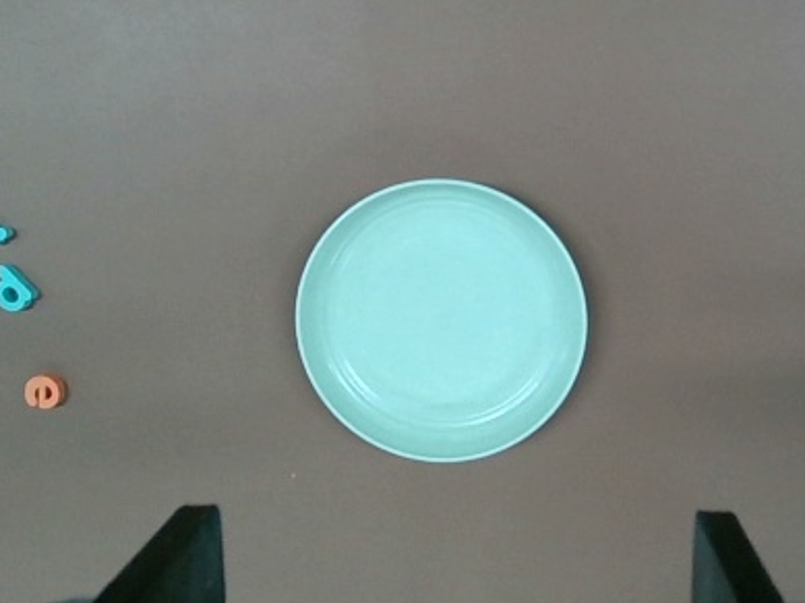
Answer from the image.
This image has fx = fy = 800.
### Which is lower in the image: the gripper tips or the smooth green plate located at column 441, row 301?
the gripper tips

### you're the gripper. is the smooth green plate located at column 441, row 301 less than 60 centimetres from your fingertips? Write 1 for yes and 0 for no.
1

